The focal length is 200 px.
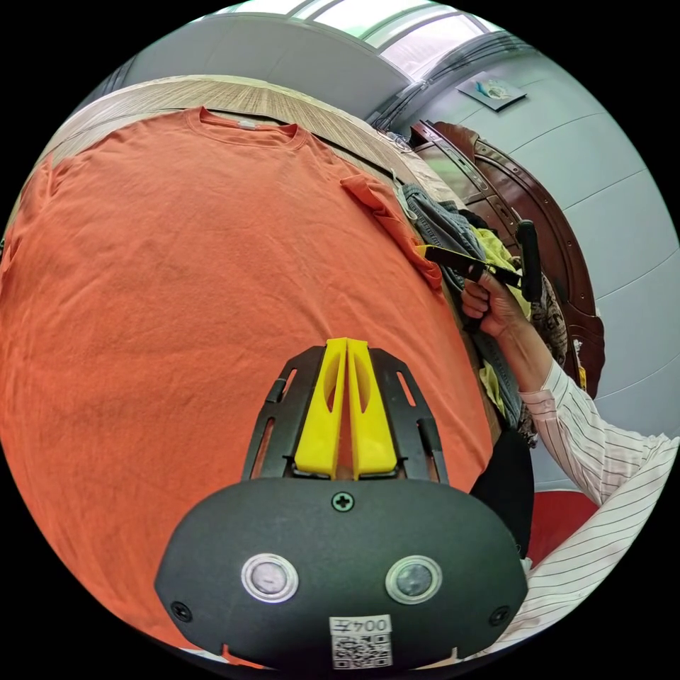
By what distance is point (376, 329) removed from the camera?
218 mm

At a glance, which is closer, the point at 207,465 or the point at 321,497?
the point at 321,497

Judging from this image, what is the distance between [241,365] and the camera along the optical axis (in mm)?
128

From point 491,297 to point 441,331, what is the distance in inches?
3.94

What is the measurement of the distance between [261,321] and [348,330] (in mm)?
83

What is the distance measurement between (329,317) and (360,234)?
159 mm

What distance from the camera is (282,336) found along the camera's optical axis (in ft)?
0.502

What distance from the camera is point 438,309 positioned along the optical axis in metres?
0.328

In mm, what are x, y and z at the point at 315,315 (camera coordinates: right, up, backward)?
(-24, 28, -176)

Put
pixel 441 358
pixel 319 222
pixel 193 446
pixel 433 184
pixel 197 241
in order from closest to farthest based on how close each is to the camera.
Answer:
pixel 193 446 < pixel 197 241 < pixel 319 222 < pixel 441 358 < pixel 433 184

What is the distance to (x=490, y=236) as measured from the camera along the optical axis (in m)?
0.456

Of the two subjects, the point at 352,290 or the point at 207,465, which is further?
the point at 352,290

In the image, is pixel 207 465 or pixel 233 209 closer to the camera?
pixel 207 465

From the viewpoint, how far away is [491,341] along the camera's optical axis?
0.375 metres

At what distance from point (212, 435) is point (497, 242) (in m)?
0.709

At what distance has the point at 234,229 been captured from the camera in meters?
0.149

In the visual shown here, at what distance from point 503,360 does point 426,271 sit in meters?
0.282

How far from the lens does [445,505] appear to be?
4.4 centimetres

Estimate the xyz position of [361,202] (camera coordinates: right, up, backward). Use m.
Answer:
(0.034, 0.260, -0.305)

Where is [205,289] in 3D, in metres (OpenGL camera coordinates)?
(-0.102, 0.043, -0.125)

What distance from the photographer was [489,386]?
14.68 inches

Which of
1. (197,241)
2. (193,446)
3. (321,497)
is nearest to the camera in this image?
(321,497)

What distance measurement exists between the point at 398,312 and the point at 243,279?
7.41 inches
